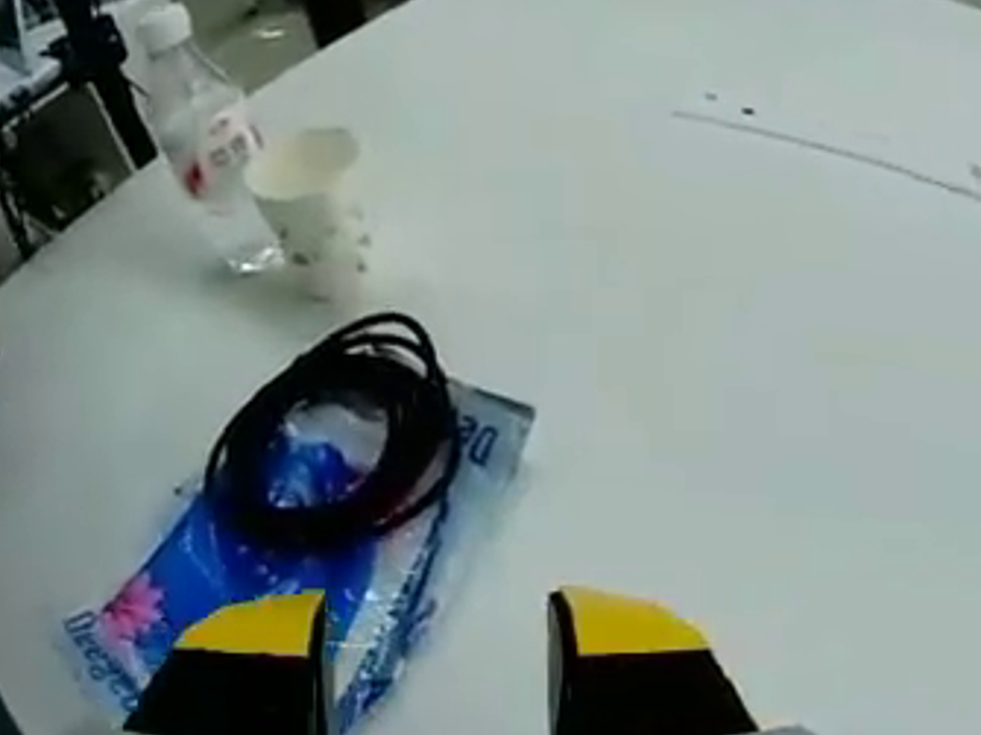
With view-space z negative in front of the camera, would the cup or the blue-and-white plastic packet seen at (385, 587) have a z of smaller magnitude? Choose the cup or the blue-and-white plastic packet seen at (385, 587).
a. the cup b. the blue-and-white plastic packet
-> b. the blue-and-white plastic packet
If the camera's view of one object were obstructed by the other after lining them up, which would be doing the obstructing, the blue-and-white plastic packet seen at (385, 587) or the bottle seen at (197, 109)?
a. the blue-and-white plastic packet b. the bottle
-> a. the blue-and-white plastic packet
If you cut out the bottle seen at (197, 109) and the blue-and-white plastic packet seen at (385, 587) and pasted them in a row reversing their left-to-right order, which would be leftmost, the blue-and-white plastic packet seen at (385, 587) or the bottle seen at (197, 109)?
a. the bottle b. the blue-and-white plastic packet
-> b. the blue-and-white plastic packet
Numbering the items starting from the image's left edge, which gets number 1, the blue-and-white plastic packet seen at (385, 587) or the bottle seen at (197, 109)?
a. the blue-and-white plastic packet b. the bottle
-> b. the bottle
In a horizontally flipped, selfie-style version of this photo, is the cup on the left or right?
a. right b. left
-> a. right
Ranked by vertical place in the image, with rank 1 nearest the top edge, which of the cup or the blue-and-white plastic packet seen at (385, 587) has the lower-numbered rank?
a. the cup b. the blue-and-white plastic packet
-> a. the cup
